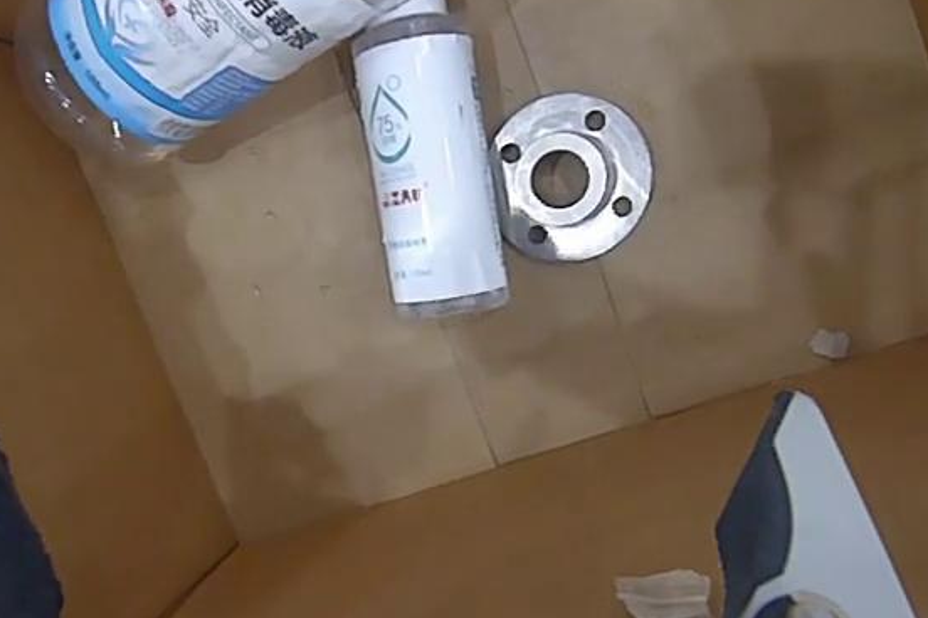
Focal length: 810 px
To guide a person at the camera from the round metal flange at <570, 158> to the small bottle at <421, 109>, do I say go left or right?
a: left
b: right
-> a: left
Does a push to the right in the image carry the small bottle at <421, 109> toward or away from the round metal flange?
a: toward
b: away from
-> a: toward
